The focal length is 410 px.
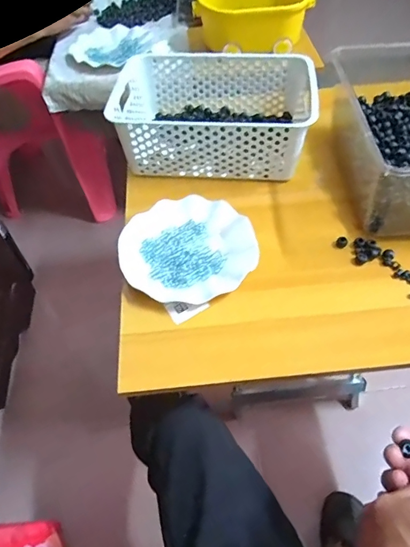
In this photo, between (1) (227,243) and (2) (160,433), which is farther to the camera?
(1) (227,243)

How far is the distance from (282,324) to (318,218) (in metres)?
0.191

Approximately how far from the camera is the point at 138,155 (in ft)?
2.106

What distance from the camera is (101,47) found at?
933 millimetres

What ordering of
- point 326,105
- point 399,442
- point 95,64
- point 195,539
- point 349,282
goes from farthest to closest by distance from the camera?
point 95,64 > point 326,105 > point 349,282 > point 195,539 > point 399,442

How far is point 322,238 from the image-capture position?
1.934 ft

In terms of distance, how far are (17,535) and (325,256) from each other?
2.230 ft

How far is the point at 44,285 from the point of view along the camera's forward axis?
3.882ft

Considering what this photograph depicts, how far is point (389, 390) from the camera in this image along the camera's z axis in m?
0.852

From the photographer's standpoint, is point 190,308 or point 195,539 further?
point 190,308

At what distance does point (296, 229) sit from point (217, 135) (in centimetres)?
17.9

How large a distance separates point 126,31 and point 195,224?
638mm

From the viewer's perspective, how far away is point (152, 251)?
0.572m

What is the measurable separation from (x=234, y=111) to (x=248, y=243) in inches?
12.75

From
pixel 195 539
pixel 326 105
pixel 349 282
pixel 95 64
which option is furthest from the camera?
pixel 95 64

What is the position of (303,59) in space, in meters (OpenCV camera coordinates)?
(0.160, -0.347, 0.667)

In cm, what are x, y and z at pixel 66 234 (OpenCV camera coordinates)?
(-42.2, -12.0, 125.7)

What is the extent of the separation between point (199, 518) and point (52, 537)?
459mm

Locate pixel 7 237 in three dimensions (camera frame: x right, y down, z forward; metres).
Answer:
(-0.495, -0.090, 1.032)

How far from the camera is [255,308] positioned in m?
0.528

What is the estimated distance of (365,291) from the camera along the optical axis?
534 mm

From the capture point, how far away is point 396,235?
0.562 m
